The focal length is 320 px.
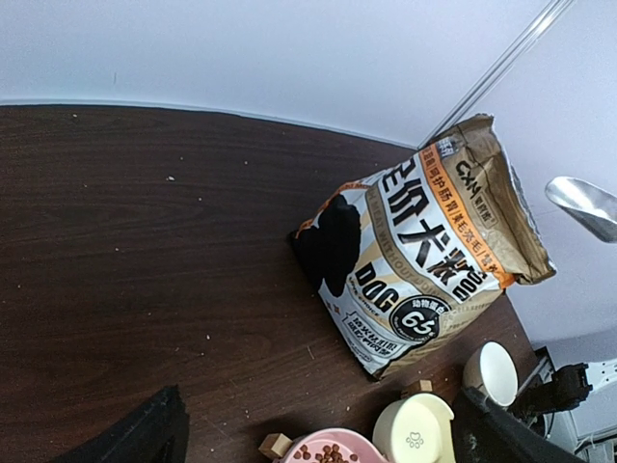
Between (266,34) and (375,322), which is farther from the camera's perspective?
(266,34)

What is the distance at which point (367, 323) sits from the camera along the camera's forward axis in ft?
1.150

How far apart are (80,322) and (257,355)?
20.6 centimetres

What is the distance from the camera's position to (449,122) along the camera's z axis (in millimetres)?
904

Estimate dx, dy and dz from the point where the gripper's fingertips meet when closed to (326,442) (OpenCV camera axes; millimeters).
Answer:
(10, 166, 215)

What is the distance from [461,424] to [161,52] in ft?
1.970

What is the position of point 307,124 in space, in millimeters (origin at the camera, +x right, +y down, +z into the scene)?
(-22, -262, 701)

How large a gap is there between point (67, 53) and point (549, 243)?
1.106 meters

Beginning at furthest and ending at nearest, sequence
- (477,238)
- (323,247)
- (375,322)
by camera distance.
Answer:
(323,247) > (375,322) > (477,238)

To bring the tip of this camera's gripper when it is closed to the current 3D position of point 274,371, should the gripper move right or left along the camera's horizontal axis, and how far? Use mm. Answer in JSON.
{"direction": "left", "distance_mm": 51}

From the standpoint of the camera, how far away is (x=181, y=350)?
0.318 metres

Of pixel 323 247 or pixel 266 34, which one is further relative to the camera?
pixel 266 34

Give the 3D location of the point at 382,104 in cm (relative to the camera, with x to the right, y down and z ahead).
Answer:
(16.5, -34.4, 75.8)

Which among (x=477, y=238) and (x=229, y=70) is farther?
(x=229, y=70)

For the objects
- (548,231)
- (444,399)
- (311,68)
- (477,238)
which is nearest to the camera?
(477,238)

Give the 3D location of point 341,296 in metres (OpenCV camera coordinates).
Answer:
(0.029, 0.063, 0.369)

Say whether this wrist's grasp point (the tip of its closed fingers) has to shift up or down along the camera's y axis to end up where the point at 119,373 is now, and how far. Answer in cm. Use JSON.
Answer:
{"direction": "down", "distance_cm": 8.1}

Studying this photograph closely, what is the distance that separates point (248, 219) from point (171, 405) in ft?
1.300

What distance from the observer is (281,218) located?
1.644 feet

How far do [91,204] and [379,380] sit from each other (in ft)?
1.483

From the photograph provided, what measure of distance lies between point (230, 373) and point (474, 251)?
284 mm

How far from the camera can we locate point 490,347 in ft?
1.583

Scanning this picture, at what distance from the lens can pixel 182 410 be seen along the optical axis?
93mm

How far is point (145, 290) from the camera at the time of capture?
0.333 m

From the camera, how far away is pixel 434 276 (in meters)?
0.295

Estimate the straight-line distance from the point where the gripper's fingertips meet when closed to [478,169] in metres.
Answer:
0.242

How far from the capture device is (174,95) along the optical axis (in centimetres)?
52.2
